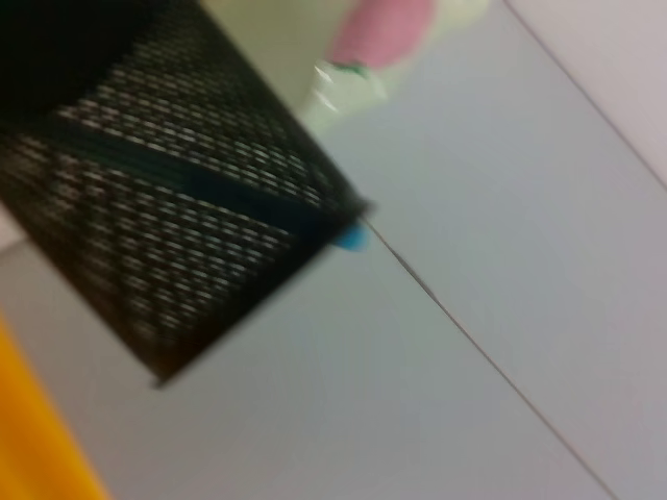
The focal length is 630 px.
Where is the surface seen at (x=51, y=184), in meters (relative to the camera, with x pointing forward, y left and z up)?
(0.157, 0.071, 0.017)

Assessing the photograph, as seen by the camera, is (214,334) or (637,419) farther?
(637,419)

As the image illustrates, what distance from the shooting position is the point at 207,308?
150mm

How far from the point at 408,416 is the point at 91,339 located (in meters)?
0.213

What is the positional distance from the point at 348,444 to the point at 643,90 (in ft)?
1.804

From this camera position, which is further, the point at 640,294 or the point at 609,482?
the point at 640,294

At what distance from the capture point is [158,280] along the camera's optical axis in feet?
0.505

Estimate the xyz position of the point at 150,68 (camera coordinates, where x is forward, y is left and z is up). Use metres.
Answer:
(0.153, 0.046, 0.044)

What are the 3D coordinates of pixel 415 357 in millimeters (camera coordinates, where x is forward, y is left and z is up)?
(458, -54, -77)

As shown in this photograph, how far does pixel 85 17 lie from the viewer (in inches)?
5.89

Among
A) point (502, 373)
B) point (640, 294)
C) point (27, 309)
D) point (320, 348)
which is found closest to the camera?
point (27, 309)

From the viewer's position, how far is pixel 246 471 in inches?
14.22

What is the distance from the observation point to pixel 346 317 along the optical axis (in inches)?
17.30

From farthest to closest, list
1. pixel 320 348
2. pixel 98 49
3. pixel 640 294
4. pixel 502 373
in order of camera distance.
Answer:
pixel 640 294 > pixel 502 373 > pixel 320 348 > pixel 98 49

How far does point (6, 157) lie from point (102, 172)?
2.7 centimetres

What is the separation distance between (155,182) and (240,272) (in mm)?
30

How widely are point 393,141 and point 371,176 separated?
5.0 cm

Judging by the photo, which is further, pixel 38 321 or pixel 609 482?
pixel 609 482

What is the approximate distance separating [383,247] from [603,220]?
0.296 m

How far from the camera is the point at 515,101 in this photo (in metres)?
0.664

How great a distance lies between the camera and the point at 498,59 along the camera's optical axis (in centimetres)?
68.2

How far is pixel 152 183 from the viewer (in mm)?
152

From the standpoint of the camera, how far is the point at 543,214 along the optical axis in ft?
1.988
